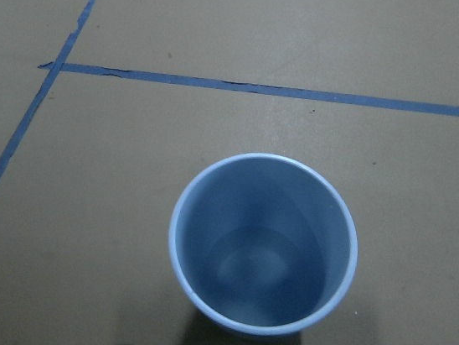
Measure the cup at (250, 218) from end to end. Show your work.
Actual size ≈ 7.7 cm
Edge pixels: (221, 160), (304, 327)
Size in the image = √((304 − 221)² + (327 − 160)²) = 186 px
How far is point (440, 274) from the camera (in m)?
0.251
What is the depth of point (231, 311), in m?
0.238
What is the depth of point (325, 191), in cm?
17.6
